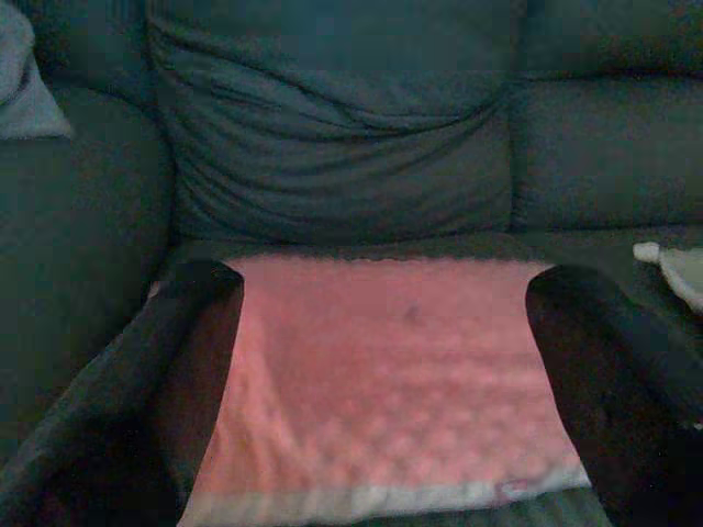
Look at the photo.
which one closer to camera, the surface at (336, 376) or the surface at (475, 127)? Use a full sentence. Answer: Between the surface at (336, 376) and the surface at (475, 127), the lens is nearest to the surface at (336, 376).
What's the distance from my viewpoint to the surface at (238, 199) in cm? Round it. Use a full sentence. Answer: Measured from the camera, the surface at (238, 199) is 55 cm away.
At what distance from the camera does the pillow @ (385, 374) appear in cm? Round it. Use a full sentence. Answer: The depth of the pillow @ (385, 374) is 29 cm.
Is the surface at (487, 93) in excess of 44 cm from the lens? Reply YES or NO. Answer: YES.
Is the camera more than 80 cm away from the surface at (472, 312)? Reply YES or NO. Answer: NO.
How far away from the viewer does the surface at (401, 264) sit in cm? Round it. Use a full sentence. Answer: In camera coordinates, the surface at (401, 264) has a depth of 39 cm.
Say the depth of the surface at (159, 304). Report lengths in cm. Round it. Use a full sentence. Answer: The surface at (159, 304) has a depth from the camera of 8 cm.
